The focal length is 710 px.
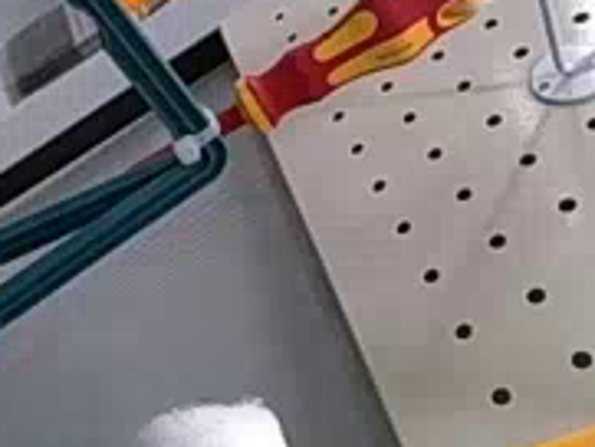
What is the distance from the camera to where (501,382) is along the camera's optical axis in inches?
10.77

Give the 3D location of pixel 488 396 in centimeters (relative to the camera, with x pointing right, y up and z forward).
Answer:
(6.5, -6.1, 27.3)

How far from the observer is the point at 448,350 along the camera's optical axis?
11.35 inches

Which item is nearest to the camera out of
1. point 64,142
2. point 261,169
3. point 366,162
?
point 366,162

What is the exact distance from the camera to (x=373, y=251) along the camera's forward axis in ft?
1.08

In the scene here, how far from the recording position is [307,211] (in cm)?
36.1

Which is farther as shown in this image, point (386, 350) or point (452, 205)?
point (452, 205)

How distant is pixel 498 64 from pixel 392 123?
55mm

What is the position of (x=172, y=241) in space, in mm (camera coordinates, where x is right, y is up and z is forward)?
(-79, -11, 440)

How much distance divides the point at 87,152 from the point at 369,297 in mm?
305

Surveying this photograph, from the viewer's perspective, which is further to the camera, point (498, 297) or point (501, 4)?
point (501, 4)

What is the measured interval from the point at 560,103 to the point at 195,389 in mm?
219

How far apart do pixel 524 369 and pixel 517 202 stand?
0.07 metres

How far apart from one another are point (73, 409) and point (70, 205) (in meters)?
0.19

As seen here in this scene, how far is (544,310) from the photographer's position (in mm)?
282

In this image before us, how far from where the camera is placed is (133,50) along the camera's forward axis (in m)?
0.20

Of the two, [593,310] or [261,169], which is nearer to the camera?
[593,310]

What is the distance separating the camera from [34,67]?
42.0 centimetres

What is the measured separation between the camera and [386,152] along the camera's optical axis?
35.8 cm

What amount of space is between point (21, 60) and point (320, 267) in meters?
0.23

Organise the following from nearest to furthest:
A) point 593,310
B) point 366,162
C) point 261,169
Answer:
point 593,310 → point 366,162 → point 261,169

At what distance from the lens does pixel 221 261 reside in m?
0.41

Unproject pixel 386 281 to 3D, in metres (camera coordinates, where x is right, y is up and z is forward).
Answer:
(0.036, -0.024, 0.318)
